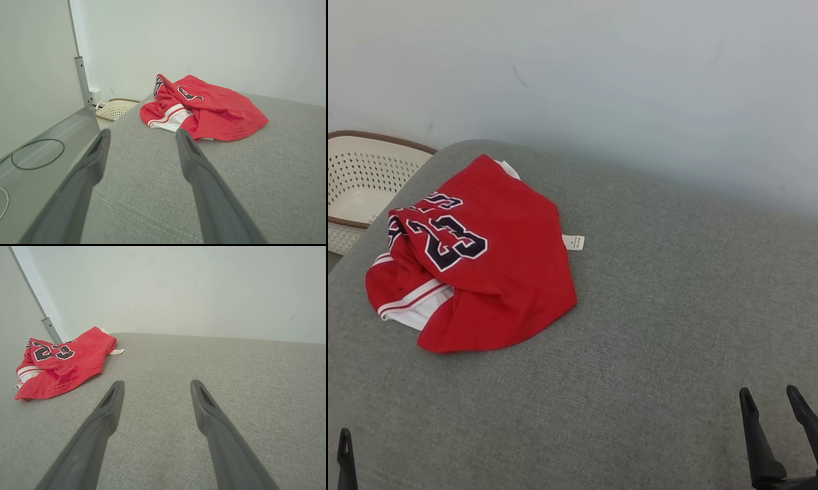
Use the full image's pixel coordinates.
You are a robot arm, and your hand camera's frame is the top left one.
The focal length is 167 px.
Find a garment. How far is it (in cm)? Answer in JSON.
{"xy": [206, 108], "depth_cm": 31.1}
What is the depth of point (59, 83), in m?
0.82
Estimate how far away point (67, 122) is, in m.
0.98
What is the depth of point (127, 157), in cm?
28.3
